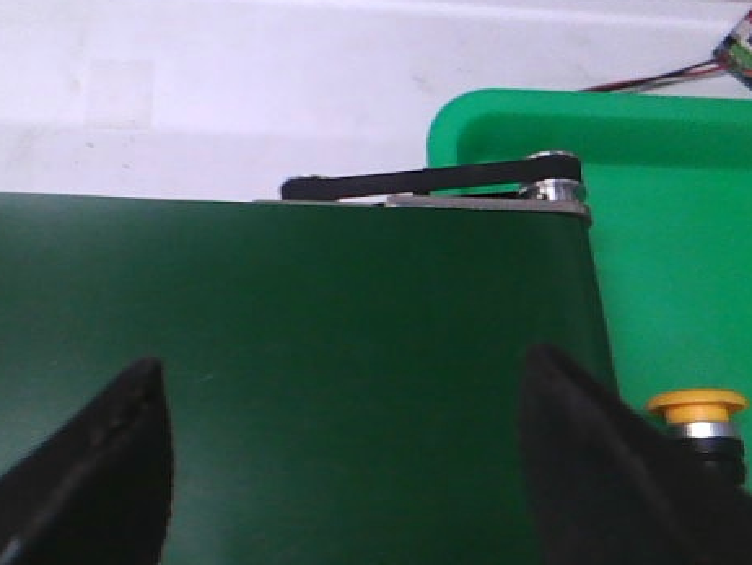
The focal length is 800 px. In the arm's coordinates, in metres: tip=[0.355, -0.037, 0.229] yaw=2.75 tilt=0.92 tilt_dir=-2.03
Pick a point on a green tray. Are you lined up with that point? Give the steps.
Green tray: pixel (728, 204)
Going straight down, the gripper lands at: (317, 557)
Error right in the picture ≈ 0.202 m
Error up in the picture ≈ 0.166 m
Picture right, in the arm's axes = (cos(yaw), sin(yaw)) = (cos(2.75), sin(2.75)) = (-0.924, 0.382)
Picture up, in the arm's axes = (-sin(yaw), cos(yaw)) = (-0.382, -0.924)
Move = error right × picture right + error up × picture up = 0.202 × (-0.924, 0.382) + 0.166 × (-0.382, -0.924) = (-0.250, -0.076) m
Goal = tip + move = (0.355, -0.037) + (-0.250, -0.076) = (0.105, -0.113) m
Length of the move = √((-0.250)² + (-0.076)²) = 0.261 m
Lined up (within 0.02 m)? 0.261 ≥ 0.02, so no
